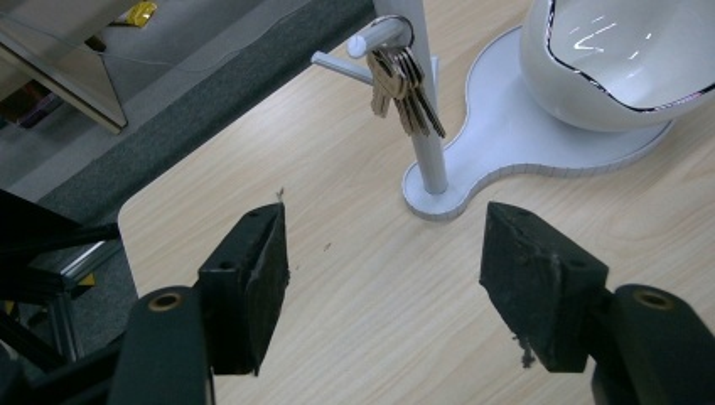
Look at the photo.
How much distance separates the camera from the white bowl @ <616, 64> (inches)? 12.1 in
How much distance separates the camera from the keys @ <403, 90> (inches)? 6.6 in
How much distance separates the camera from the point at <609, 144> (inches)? 11.5 in
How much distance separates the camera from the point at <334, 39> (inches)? 56.9 in
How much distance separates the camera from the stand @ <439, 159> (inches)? 10.7 in
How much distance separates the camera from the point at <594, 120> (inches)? 10.3 in
